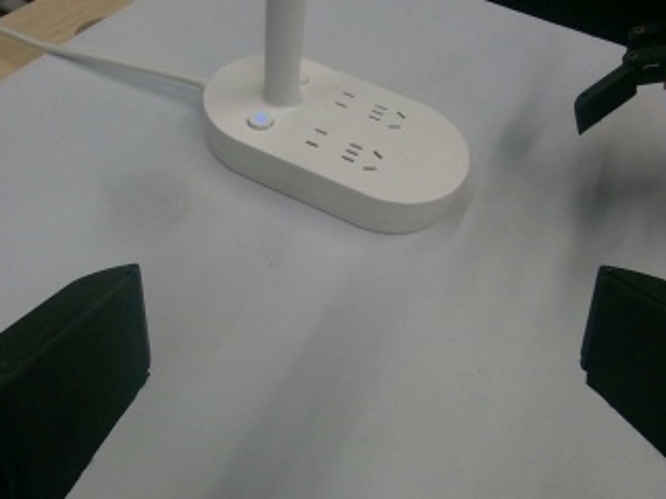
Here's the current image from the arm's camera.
* **3D dist the small round lit button at (x=263, y=121) to the spot at pixel (x=161, y=188):** 8 cm
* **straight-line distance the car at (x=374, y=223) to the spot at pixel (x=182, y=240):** car not visible
* **white upright stem position in the image:** (x=284, y=48)
